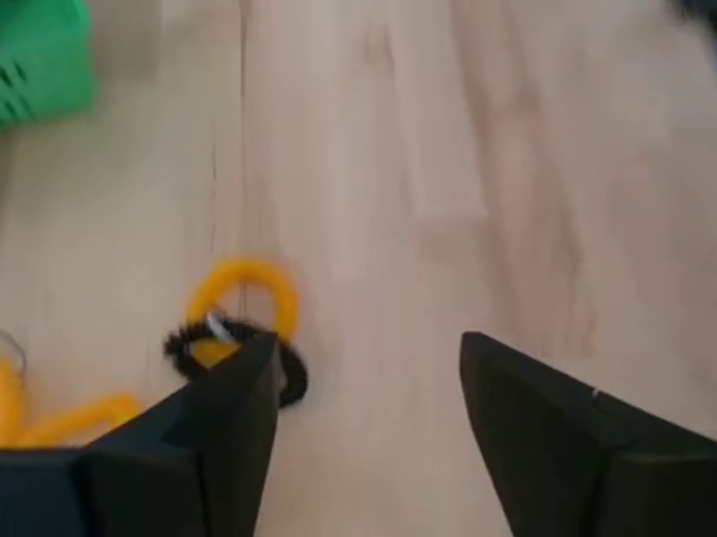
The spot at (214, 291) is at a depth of 22.0cm.
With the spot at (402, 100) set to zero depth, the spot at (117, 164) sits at -5.2cm.
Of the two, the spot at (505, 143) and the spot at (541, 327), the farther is the spot at (505, 143).
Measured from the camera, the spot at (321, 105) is 27.7cm away.
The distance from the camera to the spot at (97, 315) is 21.0cm.
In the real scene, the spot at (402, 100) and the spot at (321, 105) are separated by 4.9cm, point to point.
